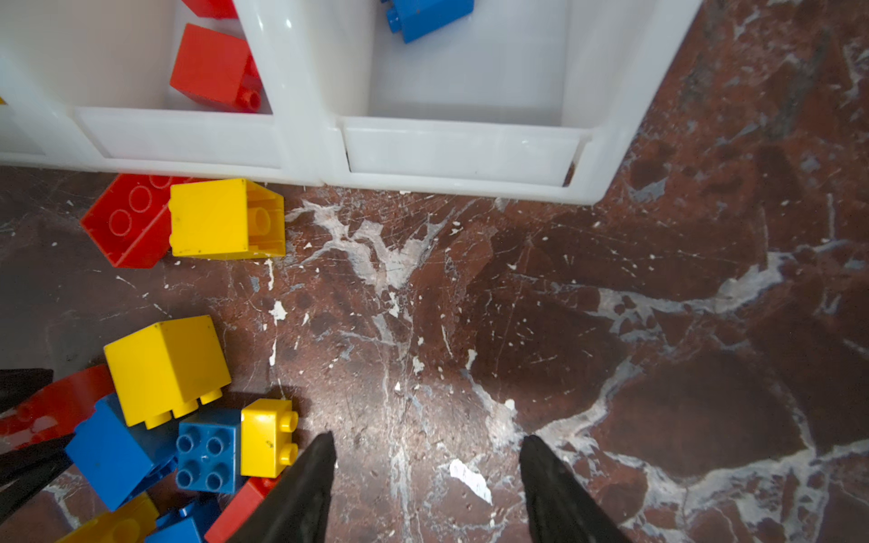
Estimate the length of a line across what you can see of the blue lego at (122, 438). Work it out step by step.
Actual span ≈ 4.9 cm
Edge pixels: (95, 403), (155, 482)
Apparent span = sqrt((155 - 95)^2 + (482 - 403)^2) = 99 px
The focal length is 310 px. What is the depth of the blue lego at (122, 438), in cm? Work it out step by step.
Distance from the camera = focal length * actual span / apparent span = 310 * 4.9 / 99 = 15.3 cm
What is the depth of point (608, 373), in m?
0.152
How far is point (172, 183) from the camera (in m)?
0.155
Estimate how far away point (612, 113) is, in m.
0.103
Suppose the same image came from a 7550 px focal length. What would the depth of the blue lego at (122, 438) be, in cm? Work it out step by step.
Distance from the camera = focal length * actual span / apparent span = 7550 * 4.9 / 99 = 373.7 cm
